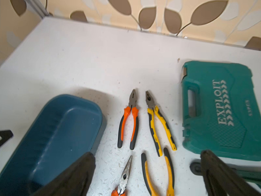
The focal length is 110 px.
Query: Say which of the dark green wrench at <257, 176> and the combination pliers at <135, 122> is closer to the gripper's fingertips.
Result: the combination pliers
